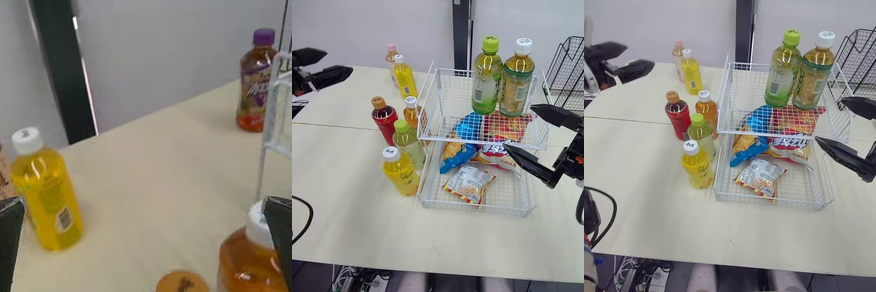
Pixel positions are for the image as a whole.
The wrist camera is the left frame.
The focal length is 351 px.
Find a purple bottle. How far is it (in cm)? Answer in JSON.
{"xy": [255, 82], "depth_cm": 52.6}
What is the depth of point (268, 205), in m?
0.10
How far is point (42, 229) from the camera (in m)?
0.40
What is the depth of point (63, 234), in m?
0.41
